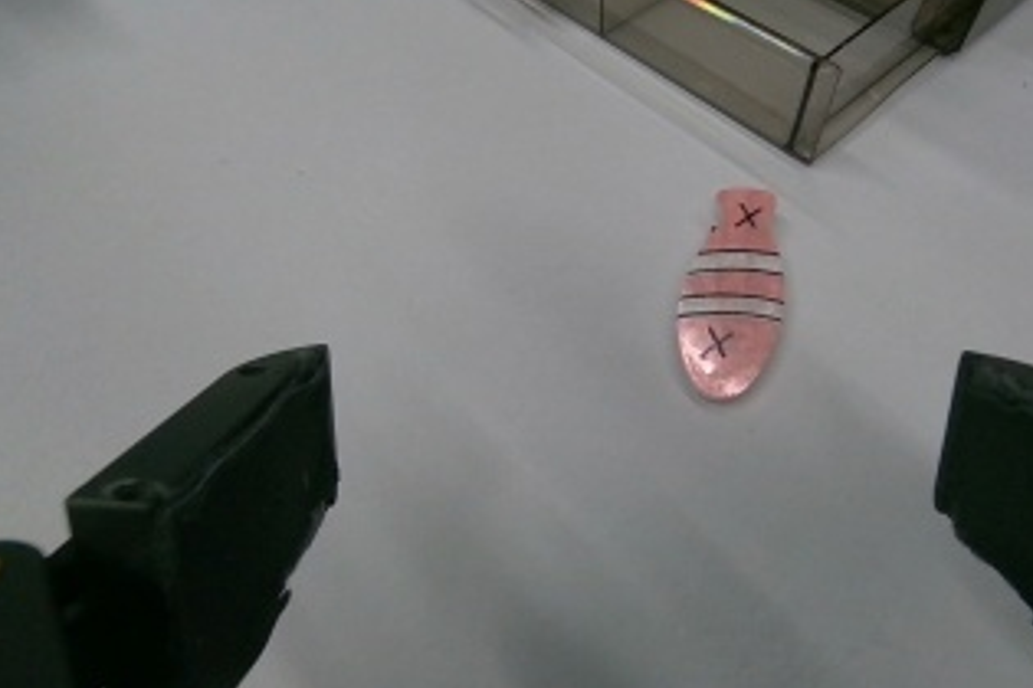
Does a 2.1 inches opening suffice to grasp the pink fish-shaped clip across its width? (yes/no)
Yes.

